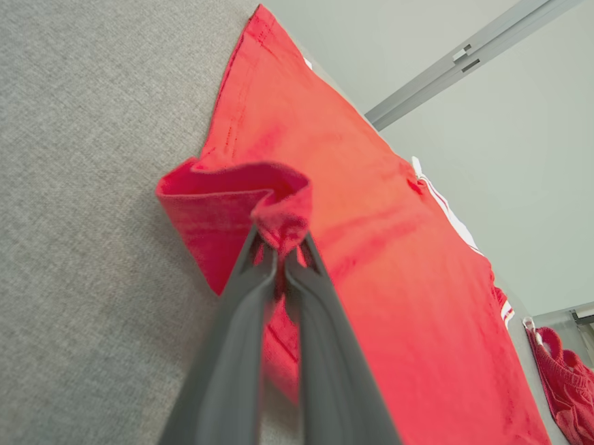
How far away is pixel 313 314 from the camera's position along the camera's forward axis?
0.239 feet

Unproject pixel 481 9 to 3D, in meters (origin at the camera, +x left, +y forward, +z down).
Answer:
(-0.322, 0.570, -0.371)

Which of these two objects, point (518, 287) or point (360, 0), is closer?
point (360, 0)

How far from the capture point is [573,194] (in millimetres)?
816

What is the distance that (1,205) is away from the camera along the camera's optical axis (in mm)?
99

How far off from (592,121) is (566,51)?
0.174 metres

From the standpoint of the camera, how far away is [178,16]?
19.8 cm

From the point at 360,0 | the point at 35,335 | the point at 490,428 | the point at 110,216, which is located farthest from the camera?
the point at 360,0

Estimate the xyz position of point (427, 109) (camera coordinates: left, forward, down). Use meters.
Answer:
(-0.278, 0.717, -0.242)

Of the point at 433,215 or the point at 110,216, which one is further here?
the point at 433,215

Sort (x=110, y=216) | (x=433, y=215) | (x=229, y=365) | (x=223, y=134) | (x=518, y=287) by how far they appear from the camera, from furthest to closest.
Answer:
(x=518, y=287)
(x=433, y=215)
(x=223, y=134)
(x=110, y=216)
(x=229, y=365)

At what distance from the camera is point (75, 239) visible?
0.367ft

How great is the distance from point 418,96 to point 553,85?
24.8 centimetres

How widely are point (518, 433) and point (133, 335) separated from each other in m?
0.325

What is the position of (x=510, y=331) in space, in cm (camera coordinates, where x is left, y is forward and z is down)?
(-26.7, 43.6, 13.6)

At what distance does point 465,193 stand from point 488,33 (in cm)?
38.1

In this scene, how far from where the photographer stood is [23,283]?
98 millimetres

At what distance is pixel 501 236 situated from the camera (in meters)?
0.943

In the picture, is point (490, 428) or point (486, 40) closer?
point (490, 428)

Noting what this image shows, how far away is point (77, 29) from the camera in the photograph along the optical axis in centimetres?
14.1

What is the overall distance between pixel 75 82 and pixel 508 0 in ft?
2.297

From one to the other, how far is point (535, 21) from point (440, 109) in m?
0.209

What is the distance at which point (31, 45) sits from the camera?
0.400 ft
